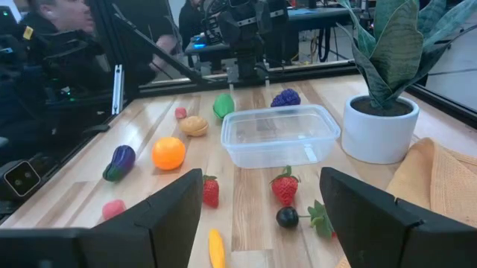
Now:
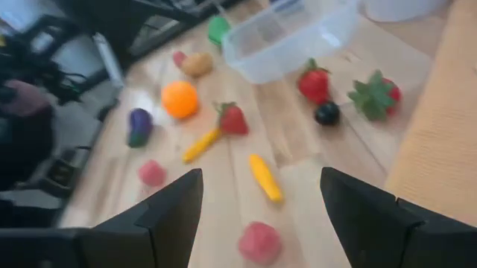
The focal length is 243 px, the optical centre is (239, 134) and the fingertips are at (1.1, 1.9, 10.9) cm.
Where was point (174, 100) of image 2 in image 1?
[163, 152]
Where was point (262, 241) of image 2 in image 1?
out of view
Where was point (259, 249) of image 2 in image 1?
out of view
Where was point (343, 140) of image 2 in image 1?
[293, 245]
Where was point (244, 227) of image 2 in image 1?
out of view
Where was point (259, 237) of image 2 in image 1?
out of view
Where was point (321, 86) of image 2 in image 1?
[289, 192]
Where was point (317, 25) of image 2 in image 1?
[304, 141]
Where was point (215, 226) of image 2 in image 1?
out of view
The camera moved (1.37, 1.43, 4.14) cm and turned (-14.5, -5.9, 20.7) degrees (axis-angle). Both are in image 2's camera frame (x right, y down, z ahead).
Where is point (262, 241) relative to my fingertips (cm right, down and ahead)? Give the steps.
Same point in image 1: out of view, so can't triangulate
Depth ≈ 17.1 cm
Right of the camera = (x - centre x) × depth / focal length = (262 - 239) × 17.1 / 243 = 1.6 cm
Down from the camera = (y - centre y) × depth / focal length = (241 - 134) × 17.1 / 243 = 7.5 cm
From the fingertips = (right, down, depth) - fingertips = (1.6, 7.5, 17.1) - (1.1, 1.9, 10.9) = (0.5, 5.6, 6.2) cm
If I closed now, would that point be between the fingertips? no
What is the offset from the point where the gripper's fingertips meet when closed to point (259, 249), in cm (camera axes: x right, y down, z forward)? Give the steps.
Same point in image 1: out of view, so can't triangulate
Depth ≈ 17.0 cm
Right of the camera = (x - centre x) × depth / focal length = (259 - 239) × 17.0 / 243 = 1.4 cm
Down from the camera = (y - centre y) × depth / focal length = (249 - 134) × 17.0 / 243 = 8.0 cm
From the fingertips = (right, down, depth) - fingertips = (1.4, 8.0, 17.0) - (1.1, 1.9, 10.9) = (0.3, 6.1, 6.1) cm
If I closed now, would that point be between the fingertips? no
